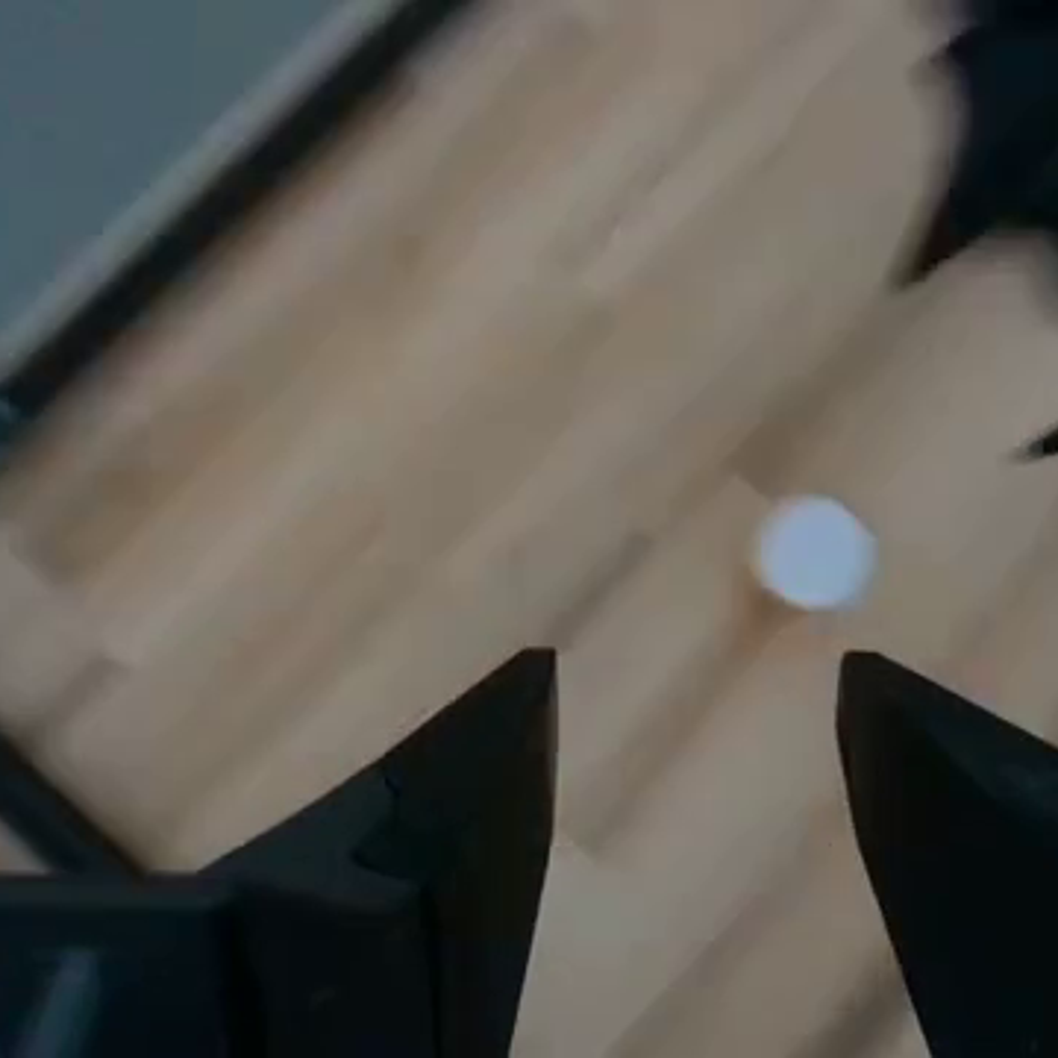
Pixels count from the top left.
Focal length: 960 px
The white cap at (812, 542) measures 5 centimeters across.
